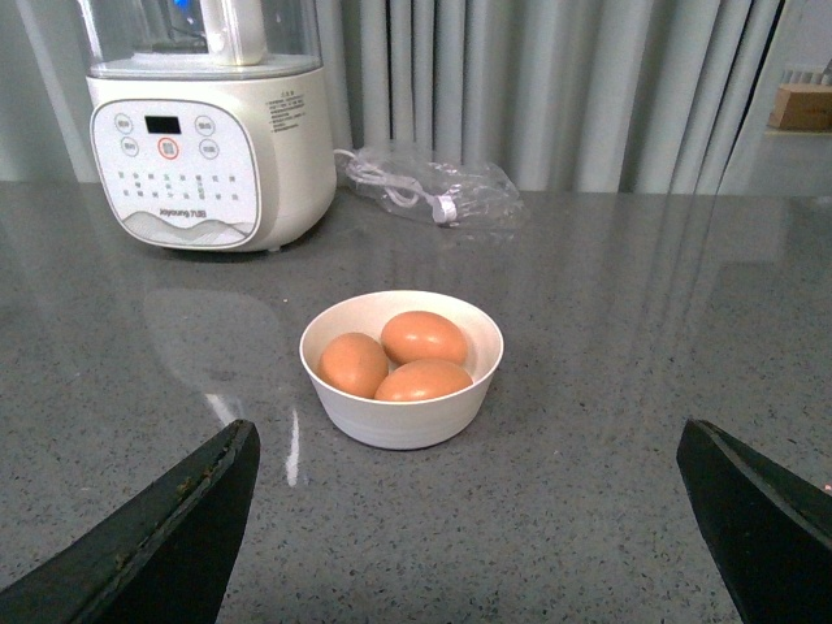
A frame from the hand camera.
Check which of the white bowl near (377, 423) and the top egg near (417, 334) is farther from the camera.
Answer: top egg
